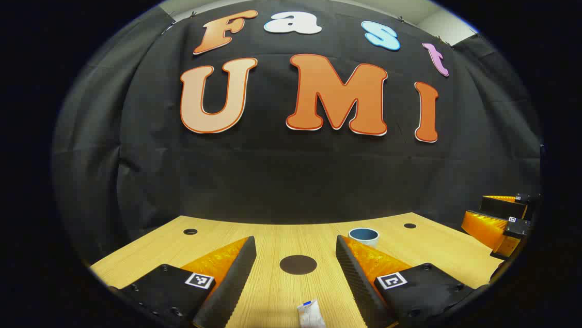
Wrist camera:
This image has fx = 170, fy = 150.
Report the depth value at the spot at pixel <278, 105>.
roughly 0.461 metres
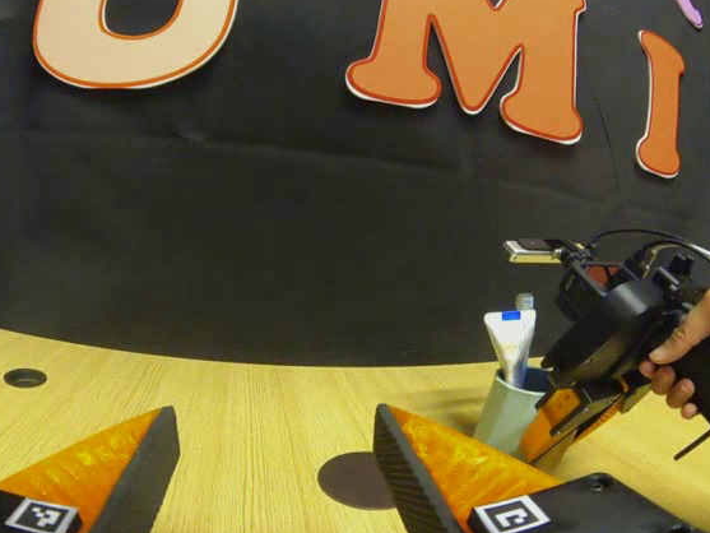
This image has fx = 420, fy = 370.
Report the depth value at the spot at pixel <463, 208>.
roughly 0.539 metres
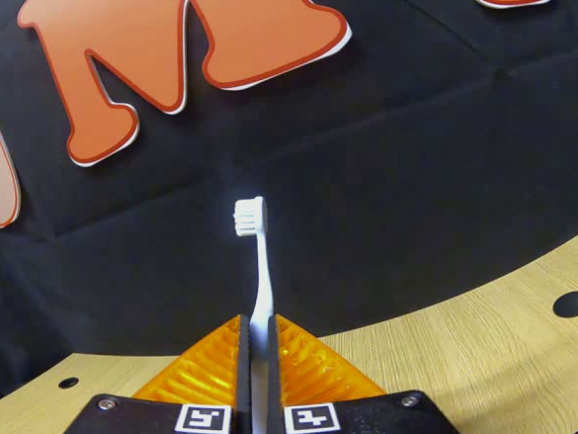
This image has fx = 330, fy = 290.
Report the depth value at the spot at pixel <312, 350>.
roughly 0.117 metres
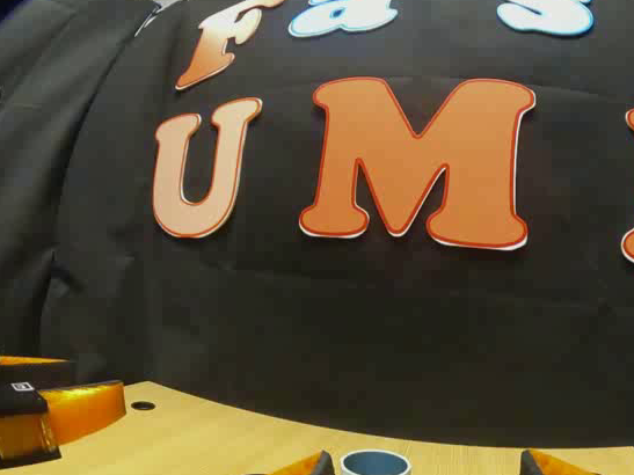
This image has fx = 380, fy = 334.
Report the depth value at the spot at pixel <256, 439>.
roughly 0.564 metres
